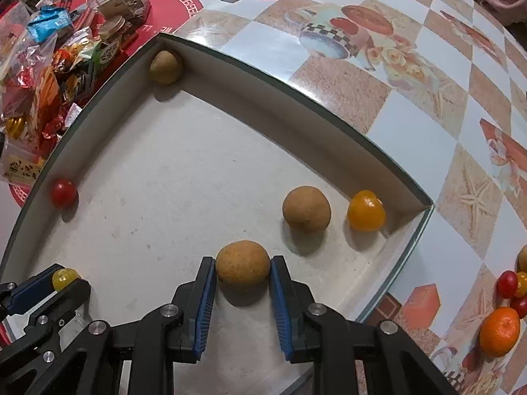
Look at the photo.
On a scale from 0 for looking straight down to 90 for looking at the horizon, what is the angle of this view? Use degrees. approximately 13°
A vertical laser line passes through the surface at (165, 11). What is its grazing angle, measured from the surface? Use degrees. approximately 88°
